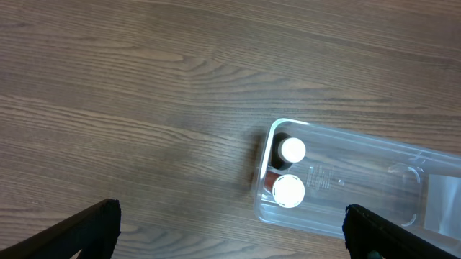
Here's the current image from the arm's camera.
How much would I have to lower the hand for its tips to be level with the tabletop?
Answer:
0.286 metres
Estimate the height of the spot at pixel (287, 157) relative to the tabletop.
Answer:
0.116 metres
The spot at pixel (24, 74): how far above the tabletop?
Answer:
0.000 metres
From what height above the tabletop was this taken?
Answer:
0.384 metres
